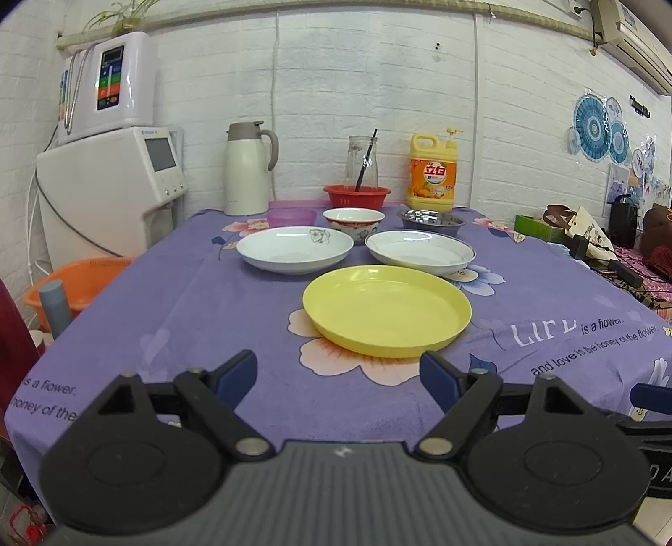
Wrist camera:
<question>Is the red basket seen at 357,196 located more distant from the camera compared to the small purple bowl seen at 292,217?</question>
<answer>Yes.</answer>
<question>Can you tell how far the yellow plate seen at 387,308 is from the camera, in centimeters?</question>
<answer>34.9</answer>
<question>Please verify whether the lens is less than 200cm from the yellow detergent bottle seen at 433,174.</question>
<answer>Yes.</answer>
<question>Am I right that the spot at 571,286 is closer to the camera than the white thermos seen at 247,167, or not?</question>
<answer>Yes.</answer>
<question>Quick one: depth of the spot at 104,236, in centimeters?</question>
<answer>65.3</answer>
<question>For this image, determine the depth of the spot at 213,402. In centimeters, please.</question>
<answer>7.5</answer>
